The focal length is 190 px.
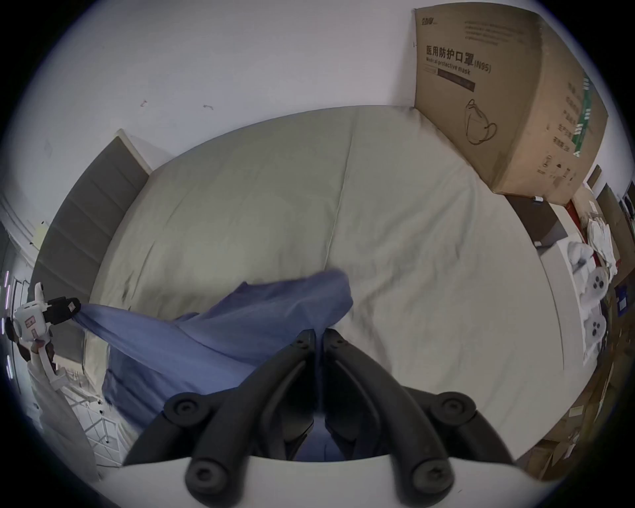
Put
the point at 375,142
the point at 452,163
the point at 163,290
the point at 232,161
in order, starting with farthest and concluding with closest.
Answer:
the point at 232,161 → the point at 375,142 → the point at 452,163 → the point at 163,290

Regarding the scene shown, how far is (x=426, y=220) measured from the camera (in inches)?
11.73

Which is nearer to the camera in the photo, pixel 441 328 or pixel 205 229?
pixel 441 328

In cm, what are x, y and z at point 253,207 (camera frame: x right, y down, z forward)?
(-13.7, -10.0, 38.2)

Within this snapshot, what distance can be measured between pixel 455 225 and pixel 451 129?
413mm

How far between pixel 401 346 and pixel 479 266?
19.4 centimetres

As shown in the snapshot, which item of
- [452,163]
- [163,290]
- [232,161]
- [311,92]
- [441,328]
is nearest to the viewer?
[441,328]

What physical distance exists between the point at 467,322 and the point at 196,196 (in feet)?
2.243

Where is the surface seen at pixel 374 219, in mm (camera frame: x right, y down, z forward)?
(100, -61, 316)

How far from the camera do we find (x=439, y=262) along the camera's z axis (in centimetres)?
25.8

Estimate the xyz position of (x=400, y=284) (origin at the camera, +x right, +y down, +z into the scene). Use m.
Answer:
(0.120, 0.043, 0.254)

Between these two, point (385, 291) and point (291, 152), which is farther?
point (291, 152)

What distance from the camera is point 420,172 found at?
360 millimetres

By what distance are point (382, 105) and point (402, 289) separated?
2.667 ft

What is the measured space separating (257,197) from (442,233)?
38.3 centimetres

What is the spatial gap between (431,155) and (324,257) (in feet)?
1.316

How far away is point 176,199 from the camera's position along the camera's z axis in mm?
487

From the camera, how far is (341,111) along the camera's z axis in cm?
59.3

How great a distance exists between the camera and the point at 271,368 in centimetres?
6.9

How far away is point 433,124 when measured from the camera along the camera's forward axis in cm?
49.4

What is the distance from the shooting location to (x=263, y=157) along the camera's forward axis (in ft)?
1.601

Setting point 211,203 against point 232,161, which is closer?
point 211,203

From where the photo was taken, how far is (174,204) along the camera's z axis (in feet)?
1.556
